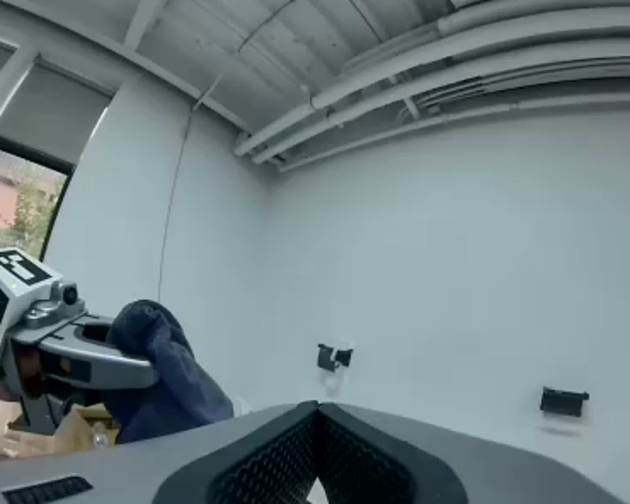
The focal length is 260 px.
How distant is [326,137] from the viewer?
2150 millimetres

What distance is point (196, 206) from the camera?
187.5cm

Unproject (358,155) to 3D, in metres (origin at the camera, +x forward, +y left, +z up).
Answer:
(1.849, -0.316, 0.715)

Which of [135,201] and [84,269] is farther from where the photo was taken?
[135,201]

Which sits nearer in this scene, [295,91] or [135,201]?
[135,201]

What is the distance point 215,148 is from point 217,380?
1878 mm

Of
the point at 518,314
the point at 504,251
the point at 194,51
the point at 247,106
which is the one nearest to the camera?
the point at 518,314

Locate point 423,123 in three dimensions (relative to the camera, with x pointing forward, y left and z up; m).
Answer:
(1.450, -0.656, 0.804)

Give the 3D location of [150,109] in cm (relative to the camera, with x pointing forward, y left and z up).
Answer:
(164.3, 121.7, 108.2)

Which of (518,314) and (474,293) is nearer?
(518,314)

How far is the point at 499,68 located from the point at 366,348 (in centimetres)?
158.7

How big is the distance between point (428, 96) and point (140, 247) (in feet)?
6.725

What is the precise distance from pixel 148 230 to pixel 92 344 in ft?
5.726

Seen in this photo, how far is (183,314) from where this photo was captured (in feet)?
5.589

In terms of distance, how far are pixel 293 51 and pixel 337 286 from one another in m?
1.611

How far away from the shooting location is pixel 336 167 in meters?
1.962

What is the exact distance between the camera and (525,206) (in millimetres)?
1013

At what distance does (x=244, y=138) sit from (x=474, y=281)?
6.485ft

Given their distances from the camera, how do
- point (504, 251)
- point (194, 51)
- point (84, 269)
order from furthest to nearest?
point (194, 51) → point (84, 269) → point (504, 251)

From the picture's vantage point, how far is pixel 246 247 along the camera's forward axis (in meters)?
2.156

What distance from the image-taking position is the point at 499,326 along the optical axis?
92.8 cm

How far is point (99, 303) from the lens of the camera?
131.5 centimetres

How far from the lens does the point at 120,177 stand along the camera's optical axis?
147.5 cm
